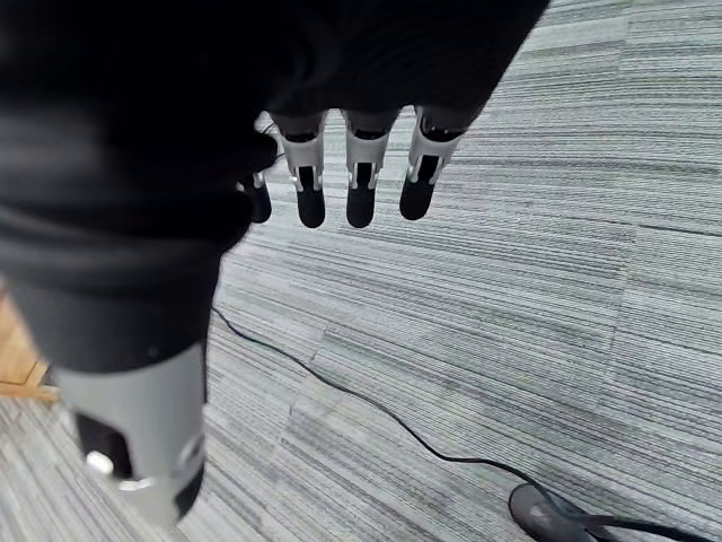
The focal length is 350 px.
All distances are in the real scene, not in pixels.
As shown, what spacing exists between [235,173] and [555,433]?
532mm

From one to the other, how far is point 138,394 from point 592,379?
1.777ft

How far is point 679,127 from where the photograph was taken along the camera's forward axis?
20.91 inches

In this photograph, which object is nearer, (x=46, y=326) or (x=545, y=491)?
(x=46, y=326)

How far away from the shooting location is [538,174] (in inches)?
23.62

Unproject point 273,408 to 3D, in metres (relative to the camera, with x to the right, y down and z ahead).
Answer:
(-0.148, 0.218, 0.659)

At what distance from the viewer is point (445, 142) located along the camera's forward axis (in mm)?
130

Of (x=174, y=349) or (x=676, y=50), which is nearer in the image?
(x=174, y=349)

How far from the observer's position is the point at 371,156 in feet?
0.522

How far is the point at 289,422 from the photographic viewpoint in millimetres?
635

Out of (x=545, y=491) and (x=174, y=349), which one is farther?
(x=545, y=491)

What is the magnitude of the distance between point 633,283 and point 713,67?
1.286 ft

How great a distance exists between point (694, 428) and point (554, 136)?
18.75 inches

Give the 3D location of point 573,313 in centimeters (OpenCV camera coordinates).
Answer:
(31.3, 3.1, 50.3)

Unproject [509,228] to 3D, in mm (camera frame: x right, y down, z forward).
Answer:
(260, -104, 589)

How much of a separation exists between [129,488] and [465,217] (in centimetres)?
63.4

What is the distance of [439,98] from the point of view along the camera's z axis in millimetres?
83

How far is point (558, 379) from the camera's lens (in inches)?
18.94

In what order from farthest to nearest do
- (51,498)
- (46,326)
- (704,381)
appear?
(51,498), (704,381), (46,326)

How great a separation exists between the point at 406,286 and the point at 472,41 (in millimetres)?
568

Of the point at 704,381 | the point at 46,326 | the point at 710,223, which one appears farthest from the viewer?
the point at 710,223

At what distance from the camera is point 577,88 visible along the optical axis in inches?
24.63

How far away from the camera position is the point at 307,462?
1.949 feet
